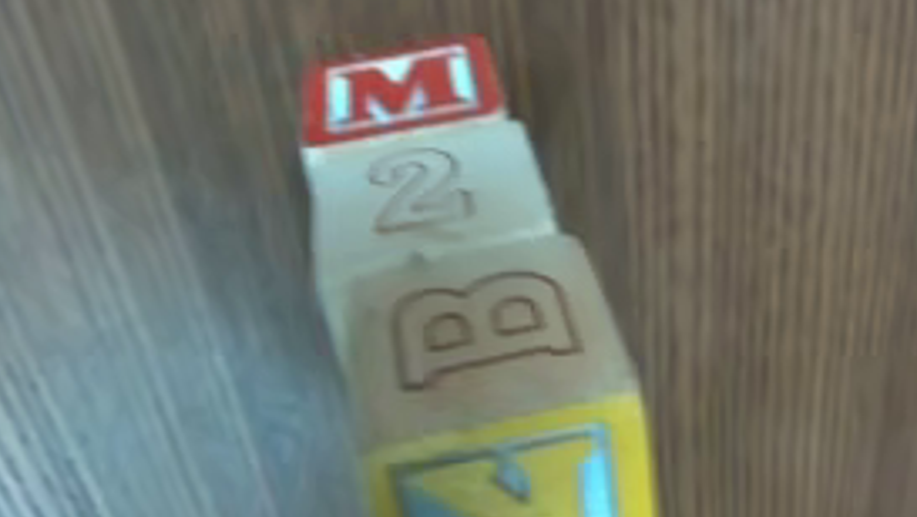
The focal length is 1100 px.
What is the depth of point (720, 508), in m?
0.25
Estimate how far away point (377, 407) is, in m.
0.12
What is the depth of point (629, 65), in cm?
18.6
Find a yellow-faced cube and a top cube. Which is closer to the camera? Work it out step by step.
Yellow-faced cube: at (495, 384), depth ≈ 11.4 cm
Top cube: at (428, 85), depth ≈ 16.7 cm
Depths: 11.4 < 16.7
Closer to the camera: yellow-faced cube
